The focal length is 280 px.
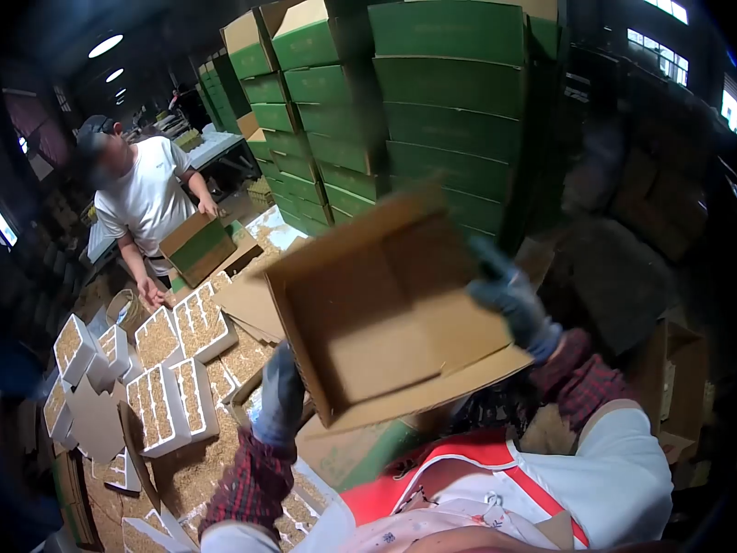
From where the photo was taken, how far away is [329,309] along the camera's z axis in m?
0.359

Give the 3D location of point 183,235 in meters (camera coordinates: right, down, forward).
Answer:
(-0.782, -0.172, 1.003)

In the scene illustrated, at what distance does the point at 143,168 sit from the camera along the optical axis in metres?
0.859

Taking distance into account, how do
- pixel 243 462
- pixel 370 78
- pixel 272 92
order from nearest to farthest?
pixel 243 462, pixel 370 78, pixel 272 92

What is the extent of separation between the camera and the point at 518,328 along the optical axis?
296 millimetres

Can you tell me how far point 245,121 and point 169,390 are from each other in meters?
0.913

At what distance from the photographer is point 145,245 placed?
1.012m

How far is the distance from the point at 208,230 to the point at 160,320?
414mm

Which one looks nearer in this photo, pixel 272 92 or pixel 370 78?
pixel 370 78

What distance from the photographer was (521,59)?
0.266 meters

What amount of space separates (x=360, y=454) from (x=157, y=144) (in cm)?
141.3

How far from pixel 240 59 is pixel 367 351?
750 millimetres

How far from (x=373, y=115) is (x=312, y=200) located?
0.430 m

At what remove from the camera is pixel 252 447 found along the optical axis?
0.288 meters

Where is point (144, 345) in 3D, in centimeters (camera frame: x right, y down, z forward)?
(-81.7, 26.4, 77.2)

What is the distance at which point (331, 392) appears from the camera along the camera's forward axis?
1.134 feet

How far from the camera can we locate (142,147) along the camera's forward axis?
2.743ft

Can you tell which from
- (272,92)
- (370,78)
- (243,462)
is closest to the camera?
(243,462)

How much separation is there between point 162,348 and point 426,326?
905mm

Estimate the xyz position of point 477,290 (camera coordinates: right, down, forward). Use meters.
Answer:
(0.125, 0.017, 0.307)

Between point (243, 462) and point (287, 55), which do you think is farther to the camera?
point (287, 55)

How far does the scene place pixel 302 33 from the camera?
38.4 cm

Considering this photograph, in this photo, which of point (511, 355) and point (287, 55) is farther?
point (287, 55)
